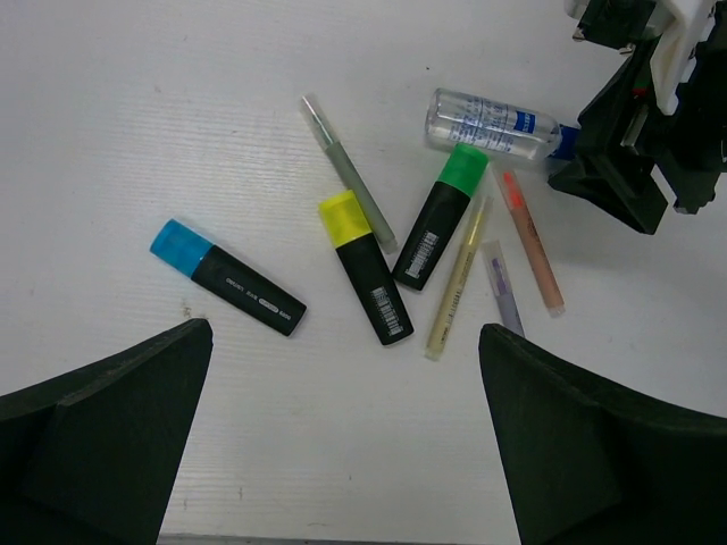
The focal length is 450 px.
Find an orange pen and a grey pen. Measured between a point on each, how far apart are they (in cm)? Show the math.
Orange pen: pixel (532, 256), depth ≈ 31.5 cm
Grey pen: pixel (347, 170), depth ≈ 30.2 cm
Gap in the image plane ≈ 14.3 cm
Depth gap = 31.5 − 30.2 = 1.3 cm
Total distance = √(gap in the image plane² + depth gap²) = √(14.3² + 1.3²) = 14.4 cm
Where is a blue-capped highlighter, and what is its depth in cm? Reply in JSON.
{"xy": [227, 281], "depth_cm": 28.2}
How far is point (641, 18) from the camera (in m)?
0.179
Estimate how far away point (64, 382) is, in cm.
9.1
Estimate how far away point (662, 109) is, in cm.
19.8
